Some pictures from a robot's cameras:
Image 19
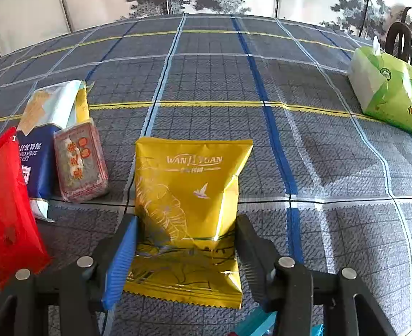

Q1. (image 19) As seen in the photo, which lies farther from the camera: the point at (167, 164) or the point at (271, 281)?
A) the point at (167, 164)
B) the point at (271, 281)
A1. A

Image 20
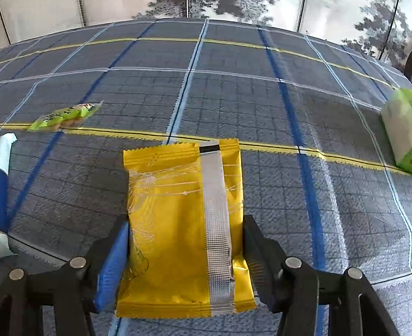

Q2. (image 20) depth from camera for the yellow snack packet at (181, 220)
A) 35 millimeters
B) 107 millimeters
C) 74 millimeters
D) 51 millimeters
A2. B

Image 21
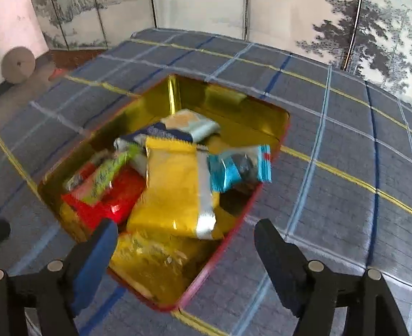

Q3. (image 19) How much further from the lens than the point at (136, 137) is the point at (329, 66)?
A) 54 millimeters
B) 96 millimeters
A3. B

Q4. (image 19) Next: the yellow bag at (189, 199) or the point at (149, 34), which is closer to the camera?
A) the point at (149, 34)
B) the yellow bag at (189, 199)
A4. B

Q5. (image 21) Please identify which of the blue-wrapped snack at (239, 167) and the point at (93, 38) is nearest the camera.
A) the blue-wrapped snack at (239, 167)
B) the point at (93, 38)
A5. A

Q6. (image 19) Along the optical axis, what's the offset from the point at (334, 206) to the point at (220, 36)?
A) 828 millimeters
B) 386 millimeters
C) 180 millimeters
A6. C

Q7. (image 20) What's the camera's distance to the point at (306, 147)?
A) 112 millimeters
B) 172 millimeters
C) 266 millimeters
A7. B

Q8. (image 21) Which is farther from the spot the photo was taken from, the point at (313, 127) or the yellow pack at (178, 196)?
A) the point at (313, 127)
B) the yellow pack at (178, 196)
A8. A

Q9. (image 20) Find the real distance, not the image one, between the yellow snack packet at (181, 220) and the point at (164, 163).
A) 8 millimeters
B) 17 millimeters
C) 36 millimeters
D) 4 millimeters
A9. C

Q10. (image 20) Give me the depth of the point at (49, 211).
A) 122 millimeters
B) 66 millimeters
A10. A

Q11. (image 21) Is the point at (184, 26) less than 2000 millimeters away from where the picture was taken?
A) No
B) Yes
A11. B

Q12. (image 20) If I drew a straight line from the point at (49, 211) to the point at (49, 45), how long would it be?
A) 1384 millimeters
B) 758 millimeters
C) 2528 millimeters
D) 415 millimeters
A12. D

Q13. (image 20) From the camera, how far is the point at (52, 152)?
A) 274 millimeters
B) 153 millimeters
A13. B

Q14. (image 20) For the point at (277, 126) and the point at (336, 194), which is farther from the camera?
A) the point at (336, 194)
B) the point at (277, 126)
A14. B

